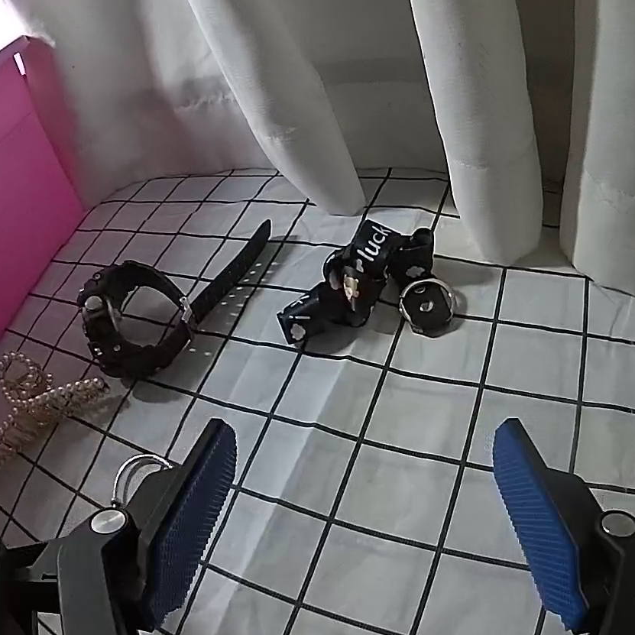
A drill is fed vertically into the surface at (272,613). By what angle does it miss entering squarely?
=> 0 degrees
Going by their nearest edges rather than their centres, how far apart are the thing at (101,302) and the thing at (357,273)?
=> 39 mm
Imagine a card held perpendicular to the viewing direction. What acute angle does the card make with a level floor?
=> 42 degrees
